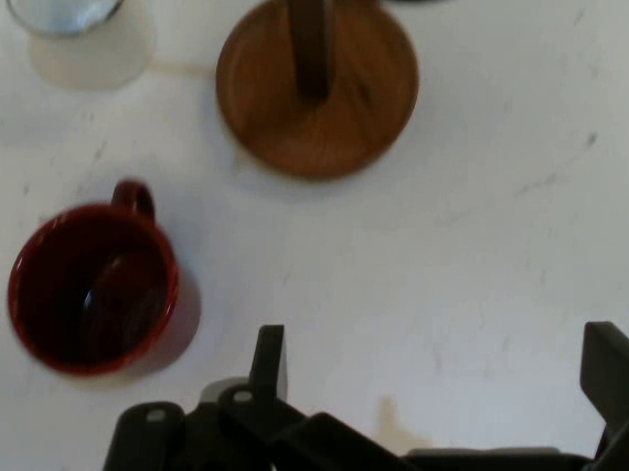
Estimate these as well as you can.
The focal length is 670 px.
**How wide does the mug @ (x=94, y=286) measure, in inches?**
approx. 3.8 inches

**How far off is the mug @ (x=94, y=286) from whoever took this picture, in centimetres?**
approx. 47.9 centimetres

